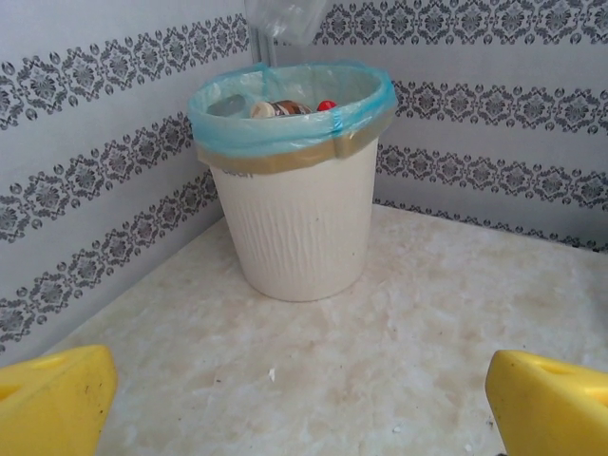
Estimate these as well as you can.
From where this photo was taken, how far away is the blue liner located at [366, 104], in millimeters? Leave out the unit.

427

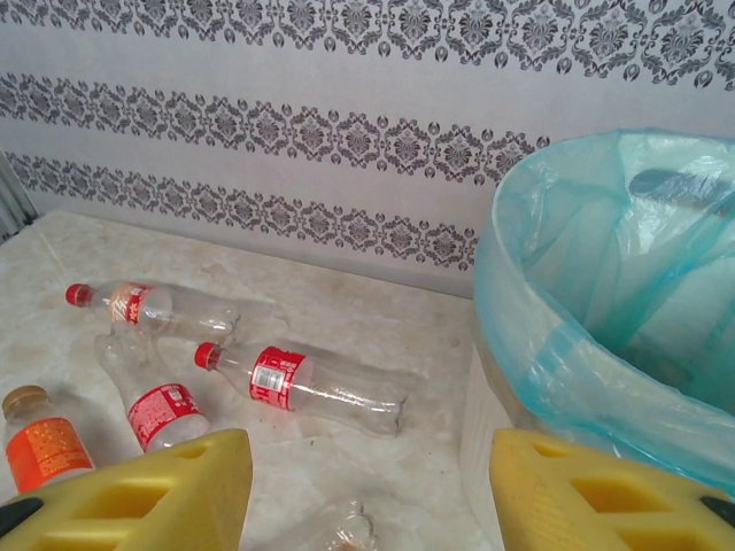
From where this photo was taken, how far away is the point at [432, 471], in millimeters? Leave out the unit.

454

